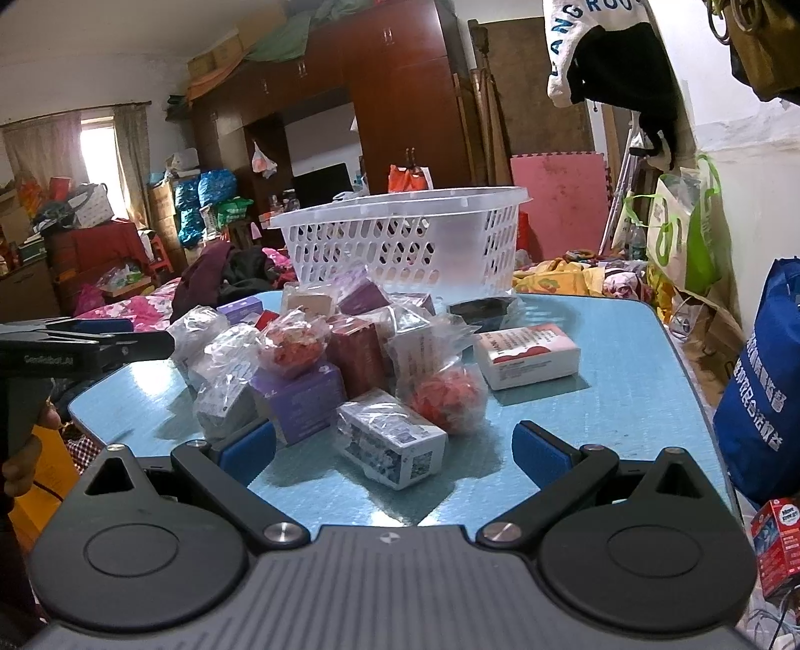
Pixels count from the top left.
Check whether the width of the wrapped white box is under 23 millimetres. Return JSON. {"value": false}
